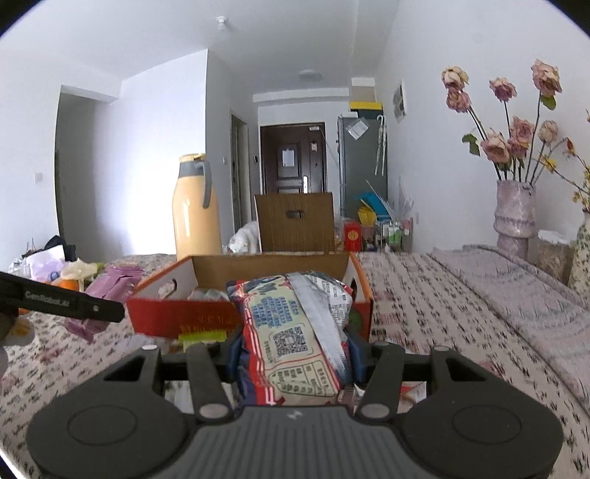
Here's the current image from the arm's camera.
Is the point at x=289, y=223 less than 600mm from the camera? No.
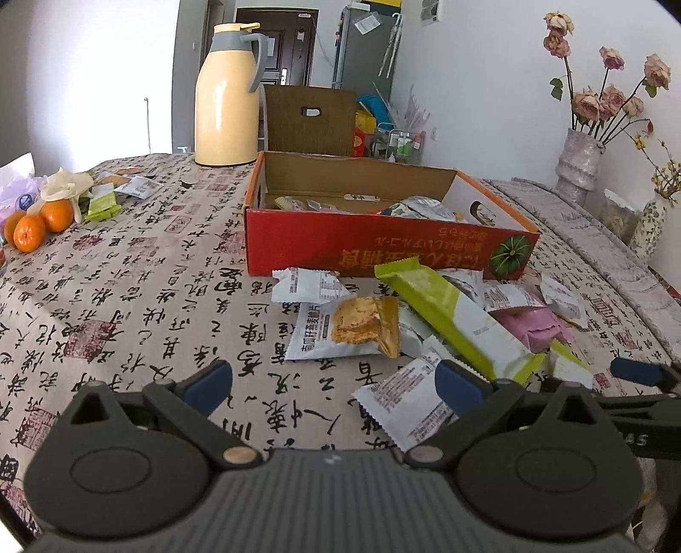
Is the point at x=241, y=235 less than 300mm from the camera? No.
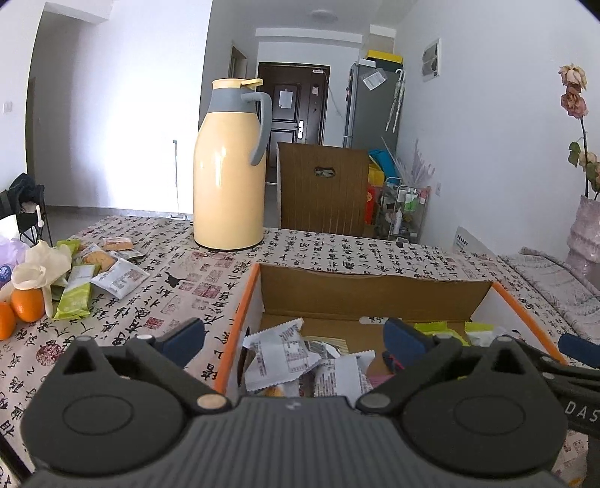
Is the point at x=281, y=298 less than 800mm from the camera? Yes.
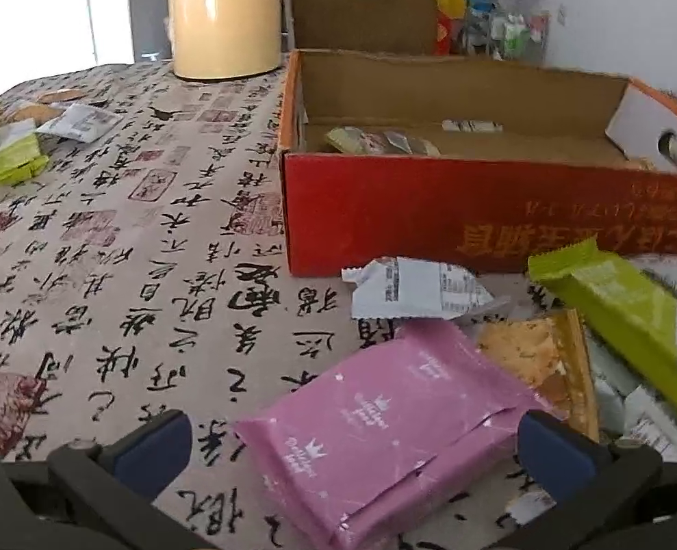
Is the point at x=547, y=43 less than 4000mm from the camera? Yes.
